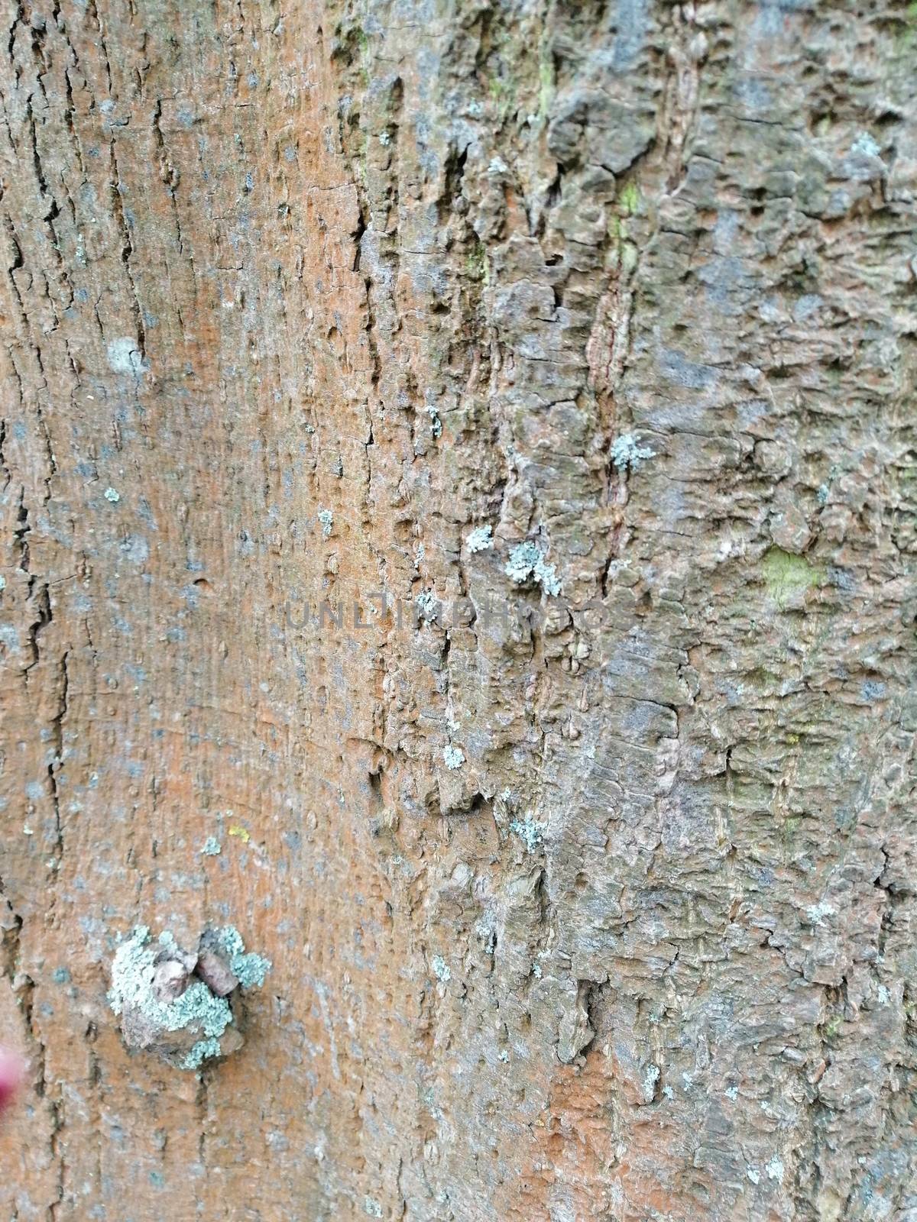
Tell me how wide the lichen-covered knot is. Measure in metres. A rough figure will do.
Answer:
0.04m
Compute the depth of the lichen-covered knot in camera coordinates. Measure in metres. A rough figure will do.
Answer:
0.28m
